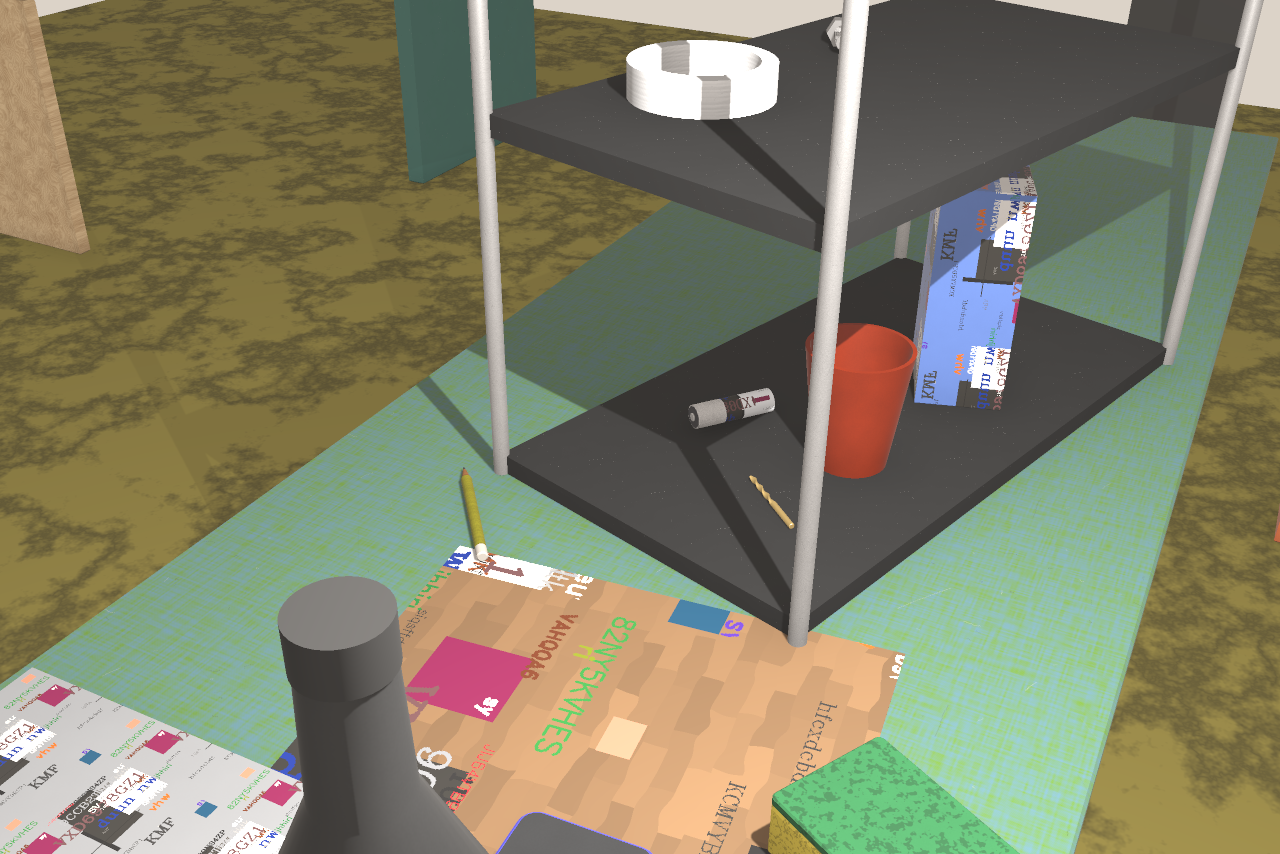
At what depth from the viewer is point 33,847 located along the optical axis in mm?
625

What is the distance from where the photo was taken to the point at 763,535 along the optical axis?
33.55 inches

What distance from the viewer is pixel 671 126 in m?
0.788

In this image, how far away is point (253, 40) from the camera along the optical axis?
5138 millimetres

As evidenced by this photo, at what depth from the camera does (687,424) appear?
3.198ft

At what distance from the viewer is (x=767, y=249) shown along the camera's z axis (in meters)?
1.304

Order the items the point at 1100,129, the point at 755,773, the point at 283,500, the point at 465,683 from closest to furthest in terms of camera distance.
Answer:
1. the point at 755,773
2. the point at 465,683
3. the point at 1100,129
4. the point at 283,500

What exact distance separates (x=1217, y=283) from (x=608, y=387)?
0.619 m

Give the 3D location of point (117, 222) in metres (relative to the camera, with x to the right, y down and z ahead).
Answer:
(-1.408, -0.551, 3.486)

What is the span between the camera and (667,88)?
0.796 metres

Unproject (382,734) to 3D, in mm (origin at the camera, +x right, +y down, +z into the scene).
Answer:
(-67, 80, 338)

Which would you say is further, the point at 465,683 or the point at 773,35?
the point at 773,35

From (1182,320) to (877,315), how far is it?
250 mm

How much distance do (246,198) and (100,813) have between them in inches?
127.20

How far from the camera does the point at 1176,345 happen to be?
3.569 ft

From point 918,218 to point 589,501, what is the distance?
65.6 centimetres

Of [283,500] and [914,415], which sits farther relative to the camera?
[914,415]
